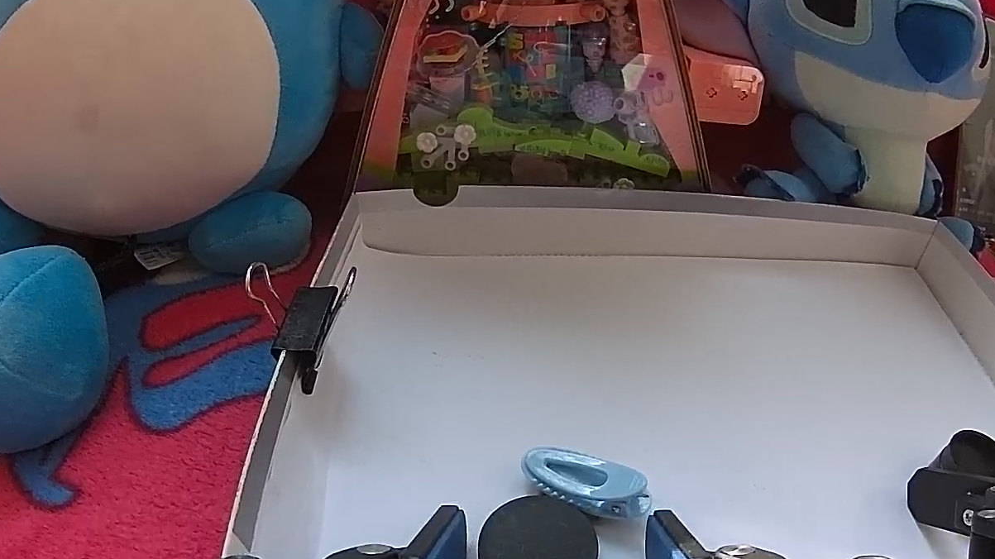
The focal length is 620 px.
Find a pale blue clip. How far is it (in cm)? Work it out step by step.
Location: (602, 488)
Opposite edges: (523, 467), (650, 502)
Size in pixels = √((650 − 523)² + (502 − 467)²) = 132 px
True size ≈ 3.9 cm
Depth = focal length × true size / size in pixels = 620 × 3.9 / 132 = 18.3 cm
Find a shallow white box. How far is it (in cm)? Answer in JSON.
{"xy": [777, 361], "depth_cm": 23.9}
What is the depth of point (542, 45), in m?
0.251
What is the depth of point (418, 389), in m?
0.213
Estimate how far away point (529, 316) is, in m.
0.247
